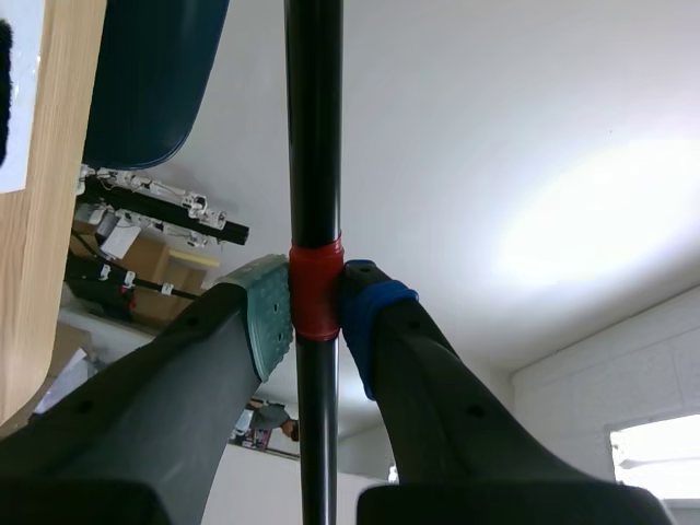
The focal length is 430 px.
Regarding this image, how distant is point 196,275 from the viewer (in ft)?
7.56

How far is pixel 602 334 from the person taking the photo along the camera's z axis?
205.9 centimetres

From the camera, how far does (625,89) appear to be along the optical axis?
1128 millimetres

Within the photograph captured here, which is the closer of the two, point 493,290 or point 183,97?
point 183,97

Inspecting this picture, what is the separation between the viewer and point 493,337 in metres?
2.34

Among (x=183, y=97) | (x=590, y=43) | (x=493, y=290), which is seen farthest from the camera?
(x=493, y=290)

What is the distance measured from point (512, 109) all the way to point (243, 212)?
1.15 m

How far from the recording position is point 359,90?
1.27m

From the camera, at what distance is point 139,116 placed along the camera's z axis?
1.573ft

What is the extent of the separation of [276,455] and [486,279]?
1.43m

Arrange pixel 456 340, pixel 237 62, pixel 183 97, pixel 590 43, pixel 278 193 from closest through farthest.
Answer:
pixel 183 97 → pixel 590 43 → pixel 237 62 → pixel 278 193 → pixel 456 340

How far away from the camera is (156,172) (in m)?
1.74

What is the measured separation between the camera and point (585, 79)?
112.6 centimetres

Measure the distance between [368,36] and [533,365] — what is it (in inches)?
82.39

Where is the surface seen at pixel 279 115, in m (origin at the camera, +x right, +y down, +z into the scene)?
(-0.252, -0.473, 1.398)

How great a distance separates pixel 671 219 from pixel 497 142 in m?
0.69

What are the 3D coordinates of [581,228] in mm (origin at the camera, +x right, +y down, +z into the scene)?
(825, -117, 1560)

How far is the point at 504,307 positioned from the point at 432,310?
1.173 ft

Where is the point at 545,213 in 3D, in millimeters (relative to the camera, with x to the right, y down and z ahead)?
(682, -167, 1539)

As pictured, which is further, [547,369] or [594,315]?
[547,369]

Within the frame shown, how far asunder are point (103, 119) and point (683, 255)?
1.86 meters

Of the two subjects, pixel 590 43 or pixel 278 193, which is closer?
pixel 590 43

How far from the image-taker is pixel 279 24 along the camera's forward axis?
1.15 meters
